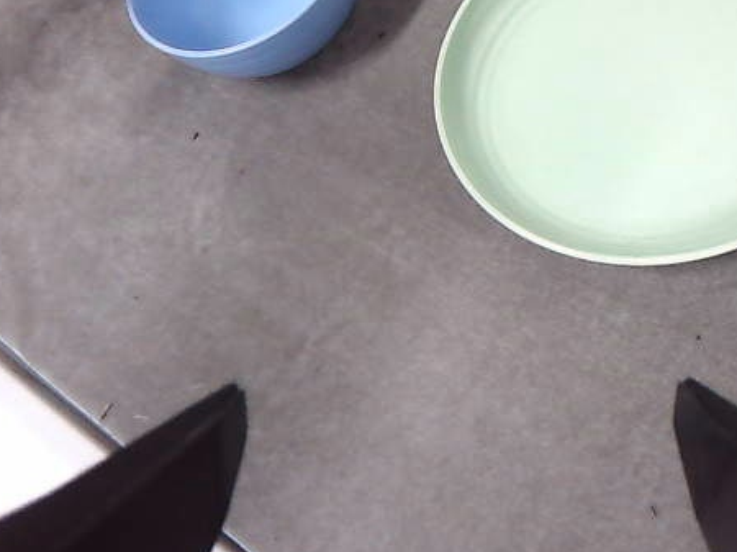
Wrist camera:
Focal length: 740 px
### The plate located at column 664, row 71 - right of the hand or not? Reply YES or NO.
YES

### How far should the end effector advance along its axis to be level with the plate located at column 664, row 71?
10.0 inches

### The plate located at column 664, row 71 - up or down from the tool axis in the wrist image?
up

